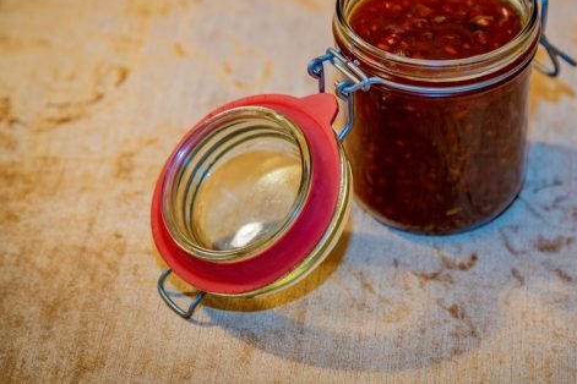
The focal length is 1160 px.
Actual length of the jar lid located at x=254, y=196, please. Measure in m.
0.104
Determine the physical width of the jar lid located at x=254, y=196. Measure in m.
0.073
Verify: width of the red rubber seal located at x=293, y=235 > 0.2 m?
no
Can you tell how far the red rubber seal located at x=293, y=235 is from the camera (m)?
0.438
Work out how far the metal wire bail clasp located at x=544, y=39 is from the red rubber seal located at x=293, y=235. Measure in m.
0.147
